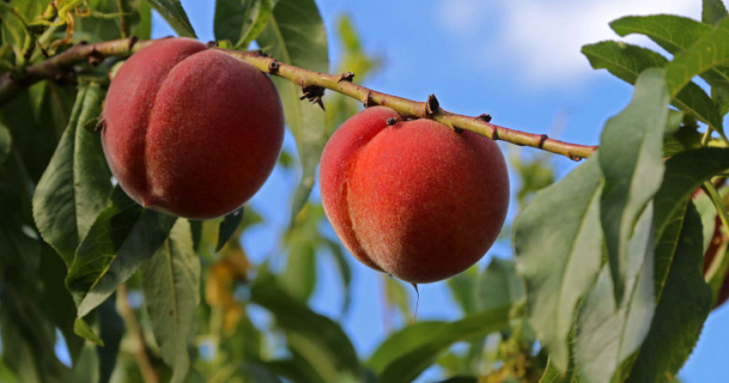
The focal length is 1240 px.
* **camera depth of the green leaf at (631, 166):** 0.449 meters
